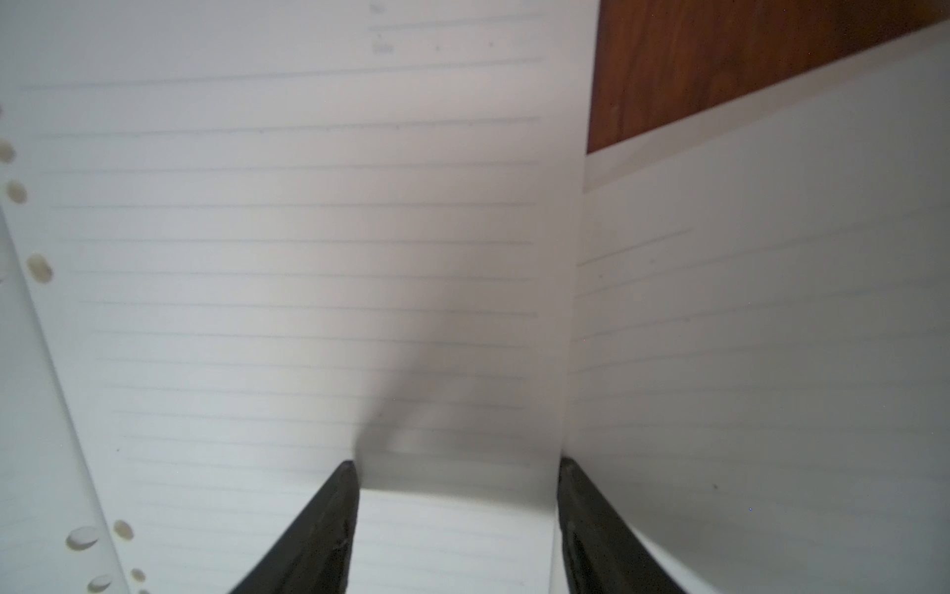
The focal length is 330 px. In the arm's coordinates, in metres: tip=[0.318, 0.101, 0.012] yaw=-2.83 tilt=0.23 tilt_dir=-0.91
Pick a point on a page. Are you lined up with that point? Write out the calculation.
Page: at (760, 413)
Where the gripper would land: (465, 481)
Error right in the image ≈ 0.075 m
Error up in the image ≈ 0.025 m
Image right, in the arm's axes = (cos(yaw), sin(yaw)) = (cos(-2.83), sin(-2.83)) = (-0.952, -0.307)
Image up, in the arm's axes = (-sin(yaw), cos(yaw)) = (0.307, -0.952)
Move = error right × image right + error up × image up = 0.075 × (-0.952, -0.307) + 0.025 × (0.307, -0.952) = (-0.064, -0.047) m
Target = tip + move = (0.318, 0.101) + (-0.064, -0.047) = (0.254, 0.054) m
Distance to move = √((-0.064)² + (-0.047)²) = 0.079 m
Lined up (within 0.02 m)? 0.079 ≥ 0.02, so no
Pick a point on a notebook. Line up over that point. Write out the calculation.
Notebook: at (328, 271)
Where the gripper would land: (465, 481)
Error right in the image ≈ -0.034 m
Error up in the image ≈ 0.057 m
Image right, in the arm's axes = (cos(yaw), sin(yaw)) = (cos(-2.83), sin(-2.83)) = (-0.952, -0.307)
Image up, in the arm's axes = (-sin(yaw), cos(yaw)) = (0.307, -0.952)
Move = error right × image right + error up × image up = -0.034 × (-0.952, -0.307) + 0.057 × (0.307, -0.952) = (0.050, -0.044) m
Target = tip + move = (0.318, 0.101) + (0.050, -0.044) = (0.368, 0.057) m
Distance to move = √(0.050² + (-0.044)²) = 0.067 m
Already lined up (within 0.02 m)? 0.067 ≥ 0.02, so no
